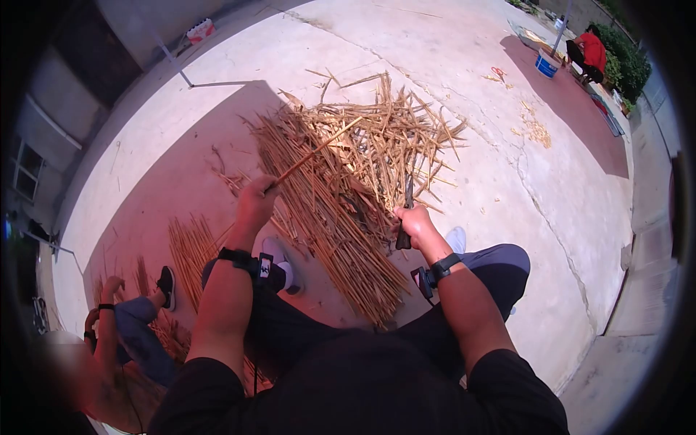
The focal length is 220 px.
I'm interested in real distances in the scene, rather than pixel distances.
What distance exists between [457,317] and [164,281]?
127.7cm

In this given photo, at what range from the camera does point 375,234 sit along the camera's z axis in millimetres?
877

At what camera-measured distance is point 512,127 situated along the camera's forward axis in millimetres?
1015

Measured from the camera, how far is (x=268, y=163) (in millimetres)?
1015

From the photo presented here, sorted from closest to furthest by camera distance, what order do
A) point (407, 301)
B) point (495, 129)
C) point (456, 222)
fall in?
1. point (407, 301)
2. point (456, 222)
3. point (495, 129)

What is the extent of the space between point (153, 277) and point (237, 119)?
3.562 ft

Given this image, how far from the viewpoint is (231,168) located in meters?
1.066

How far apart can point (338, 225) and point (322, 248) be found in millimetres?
108

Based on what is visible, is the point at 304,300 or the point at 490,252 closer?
the point at 490,252

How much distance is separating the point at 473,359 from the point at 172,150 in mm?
1811

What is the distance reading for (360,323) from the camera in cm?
78.8

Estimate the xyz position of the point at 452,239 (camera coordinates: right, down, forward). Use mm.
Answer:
(407, 124, 789)

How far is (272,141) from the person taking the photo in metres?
1.011

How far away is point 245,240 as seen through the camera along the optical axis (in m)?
0.400

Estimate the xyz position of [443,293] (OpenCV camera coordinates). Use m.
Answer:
(0.182, 0.162, 0.373)

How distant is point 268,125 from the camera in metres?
1.059

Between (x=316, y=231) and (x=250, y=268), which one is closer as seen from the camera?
(x=250, y=268)

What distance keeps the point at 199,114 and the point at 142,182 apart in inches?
26.77

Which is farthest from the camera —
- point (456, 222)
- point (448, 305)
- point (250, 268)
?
point (456, 222)

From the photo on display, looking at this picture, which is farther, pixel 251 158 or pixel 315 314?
pixel 251 158

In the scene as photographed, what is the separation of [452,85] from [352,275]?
1.269 metres

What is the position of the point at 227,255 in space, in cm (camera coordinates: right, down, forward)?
(-22.8, 9.1, 37.5)

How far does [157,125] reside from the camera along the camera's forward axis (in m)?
1.350
